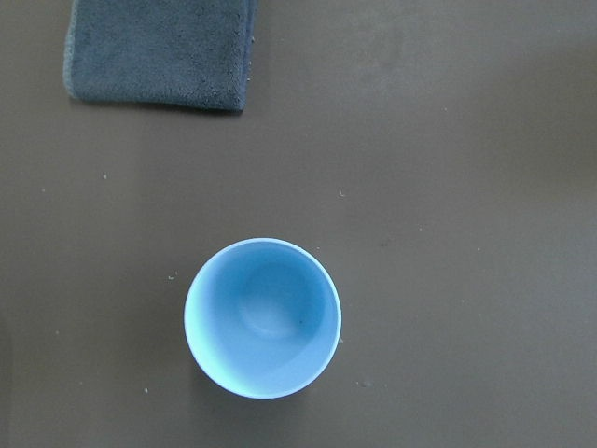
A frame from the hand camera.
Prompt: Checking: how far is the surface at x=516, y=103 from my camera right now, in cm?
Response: approximately 29.5 cm

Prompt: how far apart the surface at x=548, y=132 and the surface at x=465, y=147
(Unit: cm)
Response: approximately 5.8 cm

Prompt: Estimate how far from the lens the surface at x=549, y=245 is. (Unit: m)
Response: approximately 0.289 m

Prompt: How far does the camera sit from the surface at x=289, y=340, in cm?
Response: approximately 28.4 cm

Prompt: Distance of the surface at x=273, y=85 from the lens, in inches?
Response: approximately 11.8 in

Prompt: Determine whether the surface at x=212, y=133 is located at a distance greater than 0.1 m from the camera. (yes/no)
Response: yes

